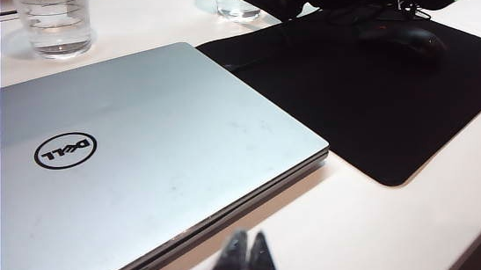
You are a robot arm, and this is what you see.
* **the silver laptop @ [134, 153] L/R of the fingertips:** left
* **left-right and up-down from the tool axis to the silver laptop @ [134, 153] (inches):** 4.2 left; 4.2 down
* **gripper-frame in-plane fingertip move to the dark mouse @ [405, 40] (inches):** 5.9 right; 4.4 down
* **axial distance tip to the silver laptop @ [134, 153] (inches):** 6.6
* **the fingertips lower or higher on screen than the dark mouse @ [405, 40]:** lower
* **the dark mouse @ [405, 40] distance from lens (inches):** 19.5
